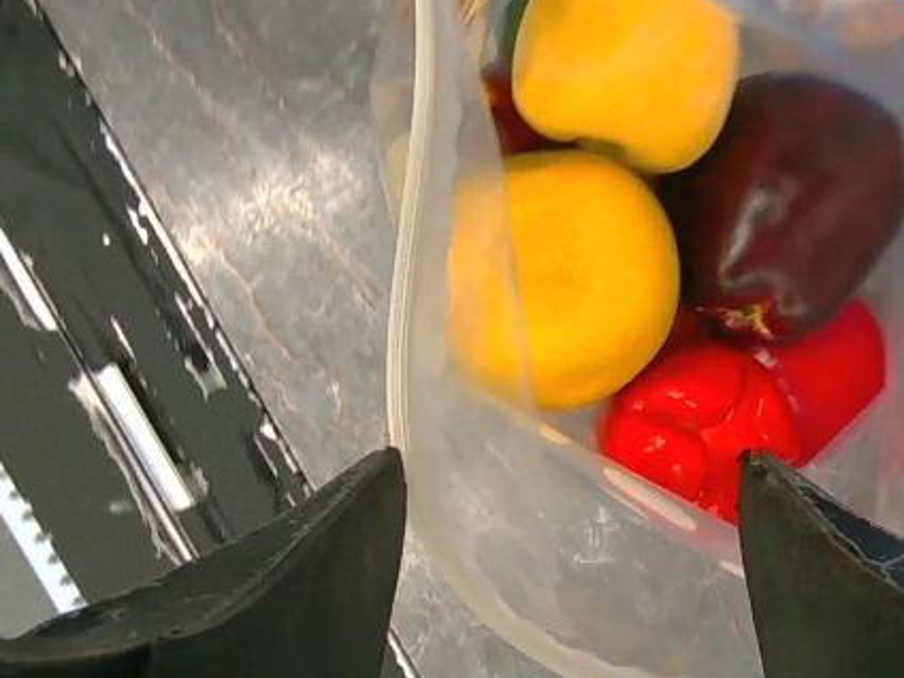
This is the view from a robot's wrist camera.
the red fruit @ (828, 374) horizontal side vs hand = right
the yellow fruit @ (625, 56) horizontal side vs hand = right
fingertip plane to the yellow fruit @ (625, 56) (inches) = 5
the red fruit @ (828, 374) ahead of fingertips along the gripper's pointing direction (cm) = 9
